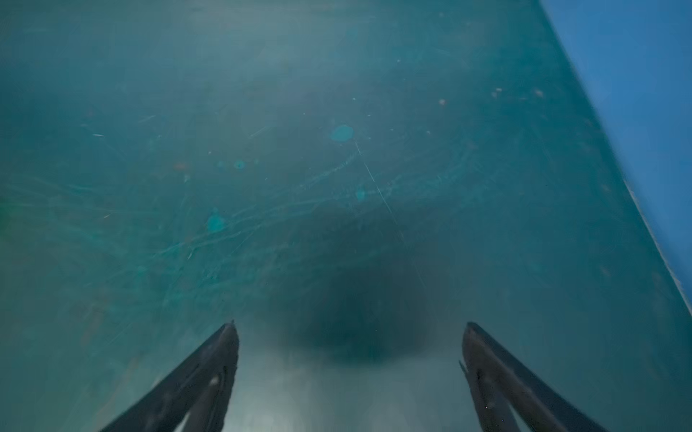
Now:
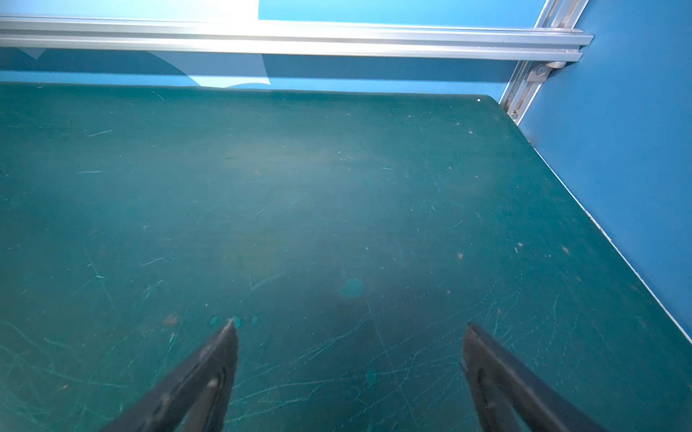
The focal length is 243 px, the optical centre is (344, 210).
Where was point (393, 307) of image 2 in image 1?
[378, 146]
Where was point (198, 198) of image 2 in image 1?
[173, 56]
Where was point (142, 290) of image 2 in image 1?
[145, 144]
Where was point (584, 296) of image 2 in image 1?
[544, 130]
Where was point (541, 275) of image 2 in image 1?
[512, 115]
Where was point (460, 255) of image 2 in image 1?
[441, 101]
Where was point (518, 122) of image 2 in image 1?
out of view
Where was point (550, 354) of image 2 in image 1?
[505, 173]
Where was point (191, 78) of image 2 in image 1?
out of view
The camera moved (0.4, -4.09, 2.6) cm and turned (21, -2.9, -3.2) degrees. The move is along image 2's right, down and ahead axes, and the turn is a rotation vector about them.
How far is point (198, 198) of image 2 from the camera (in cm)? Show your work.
In image 1: (173, 56)
Lens distortion: small, but non-square pixels can throw off triangulation
Depth by eye: about 25.0 cm
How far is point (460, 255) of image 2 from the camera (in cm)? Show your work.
In image 1: (441, 101)
Lens distortion: small, but non-square pixels can throw off triangulation
Depth by eye: about 21.9 cm
